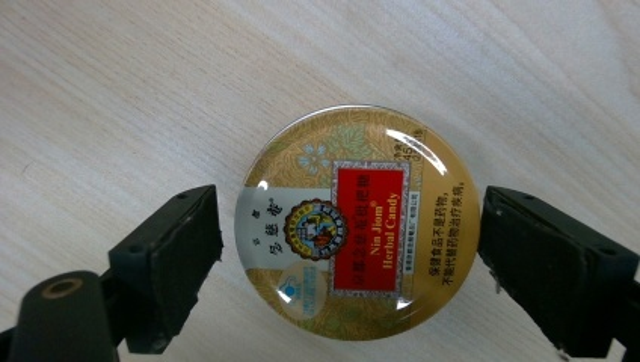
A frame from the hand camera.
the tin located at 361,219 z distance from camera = 9 centimeters
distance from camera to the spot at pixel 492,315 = 12 centimeters
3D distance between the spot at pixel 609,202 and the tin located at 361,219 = 9 centimeters
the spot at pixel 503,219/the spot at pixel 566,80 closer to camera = the spot at pixel 503,219
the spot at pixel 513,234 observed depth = 8 centimeters
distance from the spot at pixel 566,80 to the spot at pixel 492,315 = 9 centimeters
